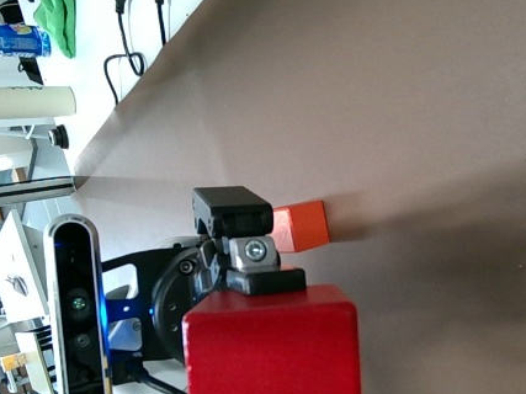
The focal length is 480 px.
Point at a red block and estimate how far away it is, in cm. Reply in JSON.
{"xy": [272, 360], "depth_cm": 13.8}
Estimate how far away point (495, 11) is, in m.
0.337
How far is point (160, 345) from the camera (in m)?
0.253
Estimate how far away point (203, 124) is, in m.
0.672
